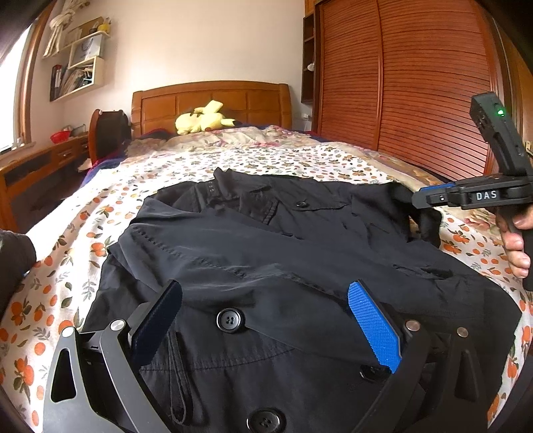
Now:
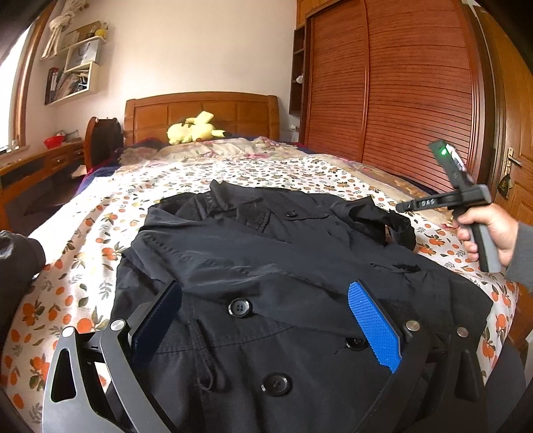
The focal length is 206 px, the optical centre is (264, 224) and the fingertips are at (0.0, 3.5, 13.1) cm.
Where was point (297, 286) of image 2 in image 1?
[303, 294]
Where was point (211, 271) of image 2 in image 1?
[202, 272]
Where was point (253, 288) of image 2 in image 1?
[247, 296]
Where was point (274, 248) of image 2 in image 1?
[280, 244]
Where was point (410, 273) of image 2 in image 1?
[441, 279]
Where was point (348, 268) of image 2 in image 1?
[367, 270]
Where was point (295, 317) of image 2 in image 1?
[297, 336]
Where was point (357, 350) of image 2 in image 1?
[373, 382]
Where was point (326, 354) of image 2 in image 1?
[333, 388]
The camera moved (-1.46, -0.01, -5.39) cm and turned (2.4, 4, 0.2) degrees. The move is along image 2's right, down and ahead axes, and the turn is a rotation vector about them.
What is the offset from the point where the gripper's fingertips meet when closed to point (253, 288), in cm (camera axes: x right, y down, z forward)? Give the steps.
Match in image 1: (247, 296)
Lens distortion: small
Without the rotation = (247, 296) rotated by (-2.4, -4, -0.2) degrees = (232, 307)
Parallax in x = 232 − 253 = -21 px
Pixels from centre = 232 − 264 = -32 px
Depth = (focal length × move right − pixels from centre × move ahead) ÷ parallax = (206 × (-1.46) − (-32) × (-5.39)) ÷ (-21) = (-300.76 − 172.48) ÷ (-21) = -473.24 ÷ (-21) = 22.5 cm
Right of the camera ≈ -1.3 cm
Down from the camera ≈ 7.3 cm
From the fingertips = (right, down, depth) − fingertips = (-1.3, 7.3, 22.5) − (0.0, 3.5, 13.1) = (-1.3, 3.8, 9.4) cm
Between the fingers? no
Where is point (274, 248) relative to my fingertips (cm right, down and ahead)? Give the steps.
Match in image 1: (280, 244)
Lens distortion: small
Without the rotation = (280, 244) rotated by (-2.4, -4, -0.2) degrees = (266, 253)
Parallax in x = 266 − 274 = -8 px, too small to triangulate
Depth ≈ 31.7 cm
Right of the camera ≈ 1.6 cm
Down from the camera ≈ 3.9 cm
From the fingertips = (right, down, depth) − fingertips = (1.6, 3.9, 31.7) − (0.0, 3.5, 13.1) = (1.6, 0.4, 18.6) cm
Between the fingers? no
